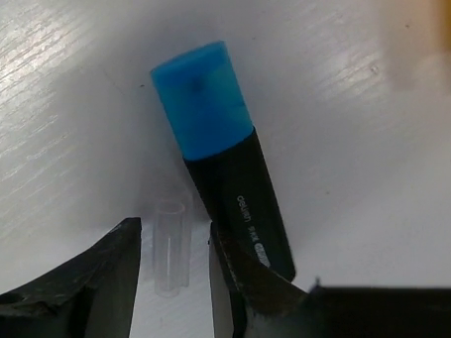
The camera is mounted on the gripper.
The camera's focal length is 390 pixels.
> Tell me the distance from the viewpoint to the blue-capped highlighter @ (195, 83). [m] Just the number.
0.123
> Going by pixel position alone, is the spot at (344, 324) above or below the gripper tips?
below
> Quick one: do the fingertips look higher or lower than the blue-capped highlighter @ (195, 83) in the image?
lower
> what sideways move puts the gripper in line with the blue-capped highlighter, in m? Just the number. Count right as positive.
+0.008
